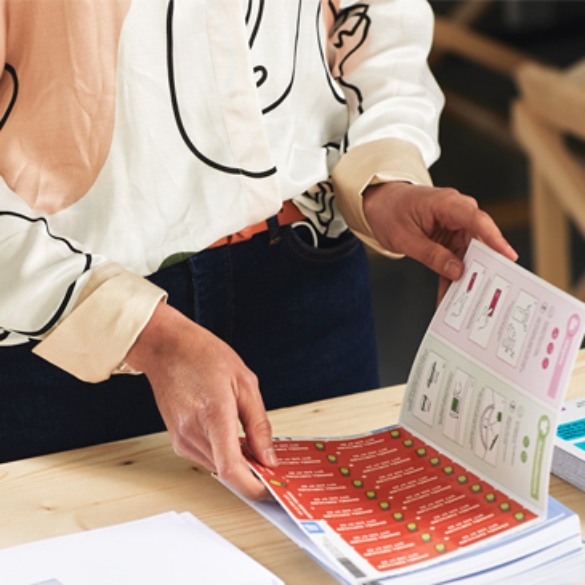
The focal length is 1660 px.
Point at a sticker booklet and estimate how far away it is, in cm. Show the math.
Pixel: (446, 435)
Edges: (334, 569), (564, 294)
Apparent size = √((564 − 334)² + (569 − 294)²) = 359 px
Physical size ≈ 22.3 cm
Distance = focal length × physical size ÷ apparent size = 1660 × 22.3 ÷ 359 = 103.1 cm
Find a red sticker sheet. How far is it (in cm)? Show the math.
Pixel: (387, 497)
Edges: (255, 468), (531, 520)
Apparent size = √((531 − 255)² + (520 − 468)²) = 281 px
Physical size ≈ 17.3 cm
Distance = focal length × physical size ÷ apparent size = 1660 × 17.3 ÷ 281 = 102.2 cm
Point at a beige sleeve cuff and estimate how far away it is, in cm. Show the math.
Pixel: (101, 324)
Edges: (63, 369), (143, 278)
Apparent size = √((143 − 63)² + (369 − 278)²) = 121 px
Physical size ≈ 7.7 cm
Distance = focal length × physical size ÷ apparent size = 1660 × 7.7 ÷ 121 = 105.6 cm
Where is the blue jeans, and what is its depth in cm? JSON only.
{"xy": [212, 290], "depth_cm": 123.6}
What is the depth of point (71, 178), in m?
1.141
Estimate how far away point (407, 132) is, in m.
1.294
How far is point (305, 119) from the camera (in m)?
1.264
